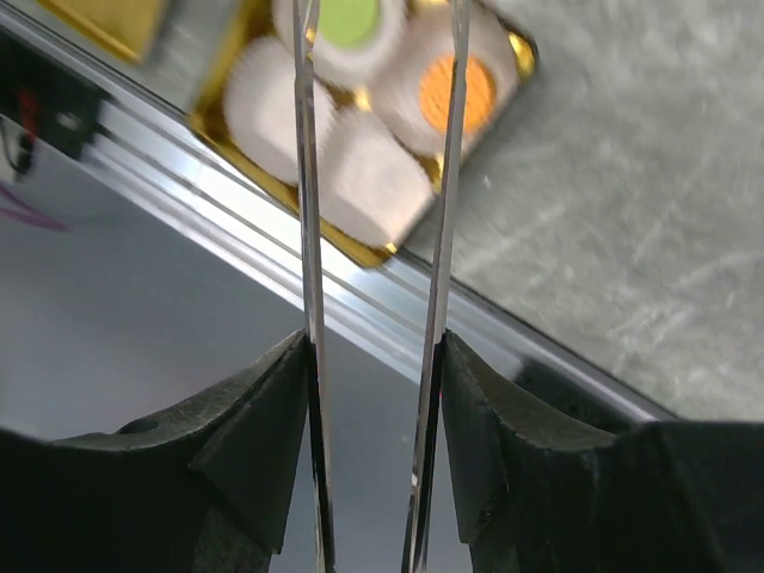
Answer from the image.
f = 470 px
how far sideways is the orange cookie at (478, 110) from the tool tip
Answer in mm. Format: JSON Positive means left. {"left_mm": -59}
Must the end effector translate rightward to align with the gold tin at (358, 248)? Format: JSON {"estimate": false}
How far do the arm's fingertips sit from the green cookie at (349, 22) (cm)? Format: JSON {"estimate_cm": 24.8}
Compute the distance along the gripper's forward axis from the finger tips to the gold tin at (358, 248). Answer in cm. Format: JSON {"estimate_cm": 15.4}
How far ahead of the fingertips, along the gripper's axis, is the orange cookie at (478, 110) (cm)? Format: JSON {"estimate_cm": 19.5}
